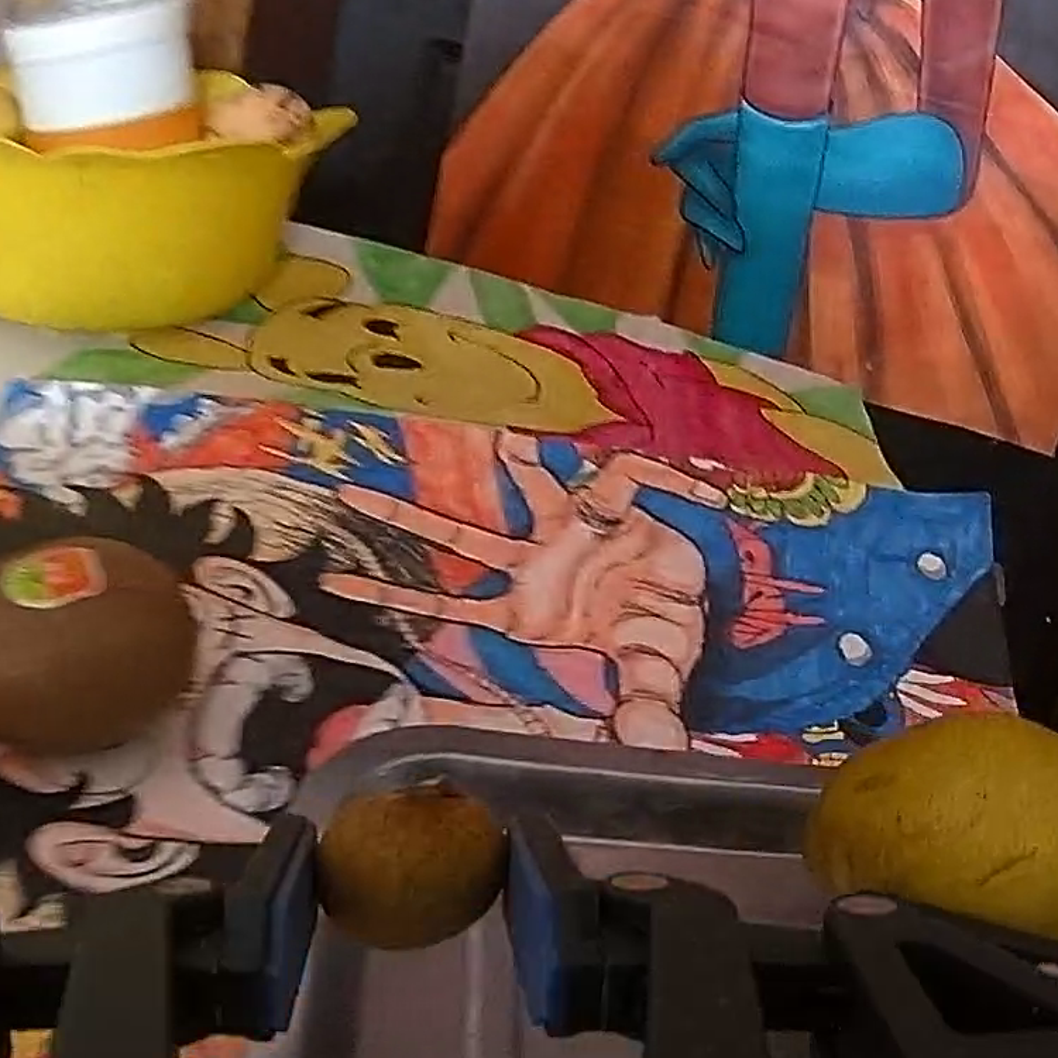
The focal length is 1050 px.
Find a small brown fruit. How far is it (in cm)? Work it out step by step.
Pixel: (412, 865)
Edges: (397, 792), (428, 945)
Apparent span = √((428 − 397)² + (945 − 792)²) = 156 px
Actual span ≈ 2.3 cm
Distance from the camera = focal length × actual span ÷ apparent span = 1050 × 2.3 ÷ 156 = 15.5 cm
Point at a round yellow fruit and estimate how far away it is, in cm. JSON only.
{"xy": [992, 820], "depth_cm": 16.7}
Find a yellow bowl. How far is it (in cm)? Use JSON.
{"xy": [114, 241], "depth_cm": 40.5}
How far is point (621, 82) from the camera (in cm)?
72.3
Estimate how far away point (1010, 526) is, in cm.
88.1
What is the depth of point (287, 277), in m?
0.545
